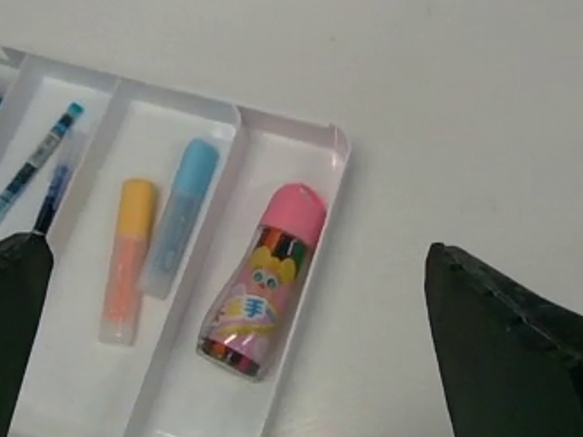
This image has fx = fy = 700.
- Estimate the distance between the camera and the tray near (x=157, y=428).
Options: 0.800m | 0.270m | 0.465m
- 0.465m
- The spot at (x=302, y=259) from the tray near (x=157, y=428), distance?
Options: 0.081m | 0.146m | 0.045m
- 0.146m
- For this image, determine the depth of the spot at (x=106, y=191).
Options: 0.102m | 0.303m | 0.176m | 0.522m
- 0.522m
- If I'm looking through this camera, how far away is the spot at (x=569, y=72)?
Options: 0.960m | 0.544m | 1.693m
- 0.544m
- From this vantage point, how far off is the spot at (x=344, y=416)?
Options: 0.723m | 0.466m
- 0.466m
- Which one is farther, camera-wise: the spot at (x=262, y=11) or the spot at (x=302, y=259)?
Options: the spot at (x=302, y=259) | the spot at (x=262, y=11)
- the spot at (x=262, y=11)
